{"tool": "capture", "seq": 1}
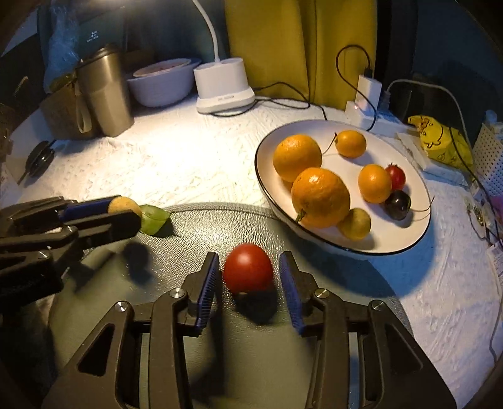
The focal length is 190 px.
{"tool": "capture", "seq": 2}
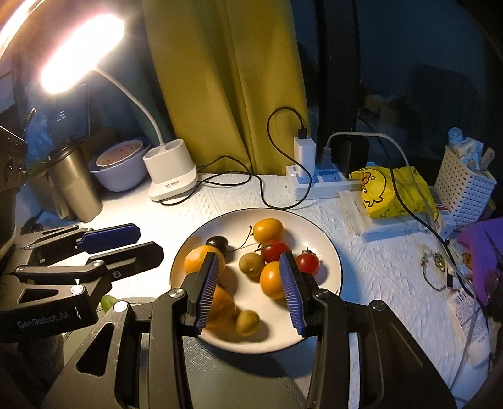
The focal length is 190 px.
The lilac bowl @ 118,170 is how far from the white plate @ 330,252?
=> 37.6 cm
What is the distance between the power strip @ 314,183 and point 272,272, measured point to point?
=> 17.5 cm
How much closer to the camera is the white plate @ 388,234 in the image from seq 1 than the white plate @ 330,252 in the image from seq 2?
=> 5.9 cm
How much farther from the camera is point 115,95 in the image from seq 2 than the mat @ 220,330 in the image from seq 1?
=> 23.2 cm
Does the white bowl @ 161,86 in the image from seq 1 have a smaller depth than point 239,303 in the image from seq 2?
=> No
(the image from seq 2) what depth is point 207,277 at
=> 9.3 cm
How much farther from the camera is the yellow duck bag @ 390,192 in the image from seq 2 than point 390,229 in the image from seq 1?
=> 6.4 cm
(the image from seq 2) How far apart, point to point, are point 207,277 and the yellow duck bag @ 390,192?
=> 23.2 cm
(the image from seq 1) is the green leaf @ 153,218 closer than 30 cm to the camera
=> Yes
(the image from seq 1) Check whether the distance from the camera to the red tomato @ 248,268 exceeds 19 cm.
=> No
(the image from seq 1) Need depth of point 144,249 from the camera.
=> 13.7 cm
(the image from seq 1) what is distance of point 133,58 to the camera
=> 27.5 cm
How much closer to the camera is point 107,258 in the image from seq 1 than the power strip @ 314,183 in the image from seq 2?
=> 16.0 cm
